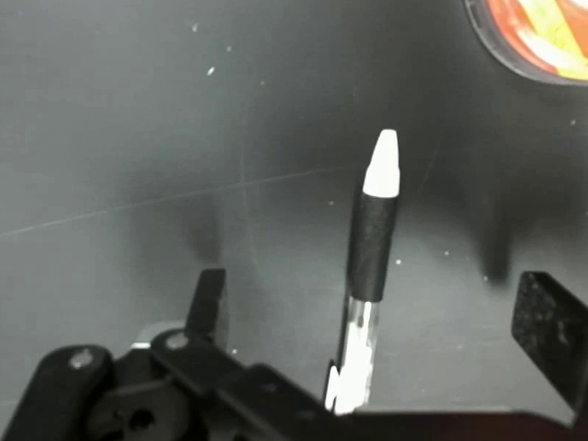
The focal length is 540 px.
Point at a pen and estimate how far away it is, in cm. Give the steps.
Pixel: (373, 217)
Edges: (347, 269), (385, 275)
Apparent span = √((385 − 347)² + (275 − 269)²) = 38 px
Physical span ≈ 1.2 cm
Distance from the camera = focal length × physical span / apparent span = 540 × 1.2 / 38 = 17.1 cm
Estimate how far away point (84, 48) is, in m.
0.161
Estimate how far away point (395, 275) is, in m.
0.179
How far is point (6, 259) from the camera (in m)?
0.184
